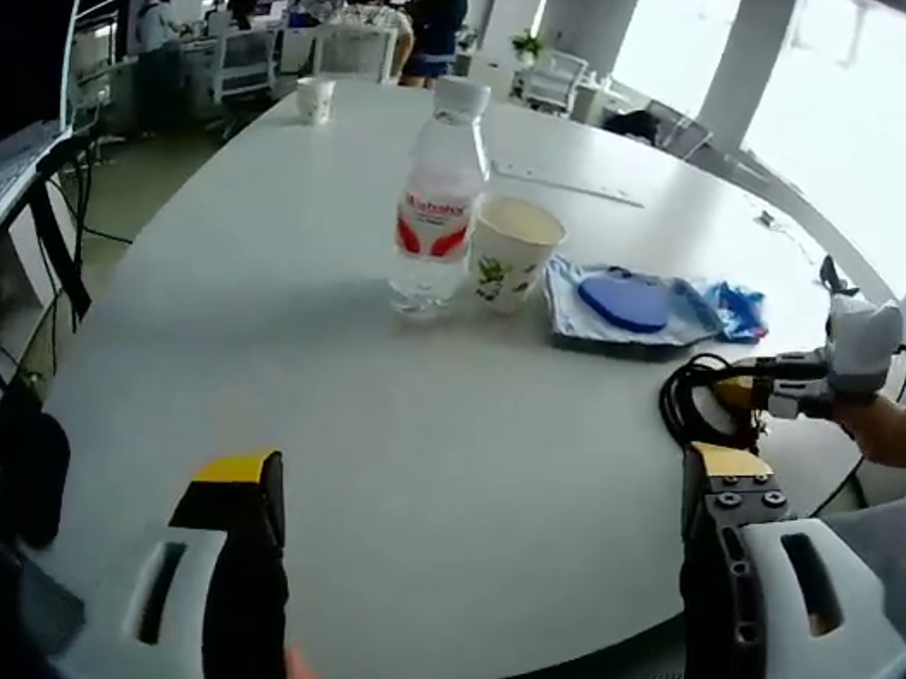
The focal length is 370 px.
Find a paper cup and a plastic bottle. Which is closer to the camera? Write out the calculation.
Paper cup: at (316, 90), depth ≈ 52.0 cm
Plastic bottle: at (448, 174), depth ≈ 20.6 cm
Comparison: 20.6 < 52.0
Closer: plastic bottle
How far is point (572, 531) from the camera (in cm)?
18.1
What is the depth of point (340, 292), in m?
0.286
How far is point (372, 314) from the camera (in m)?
0.277
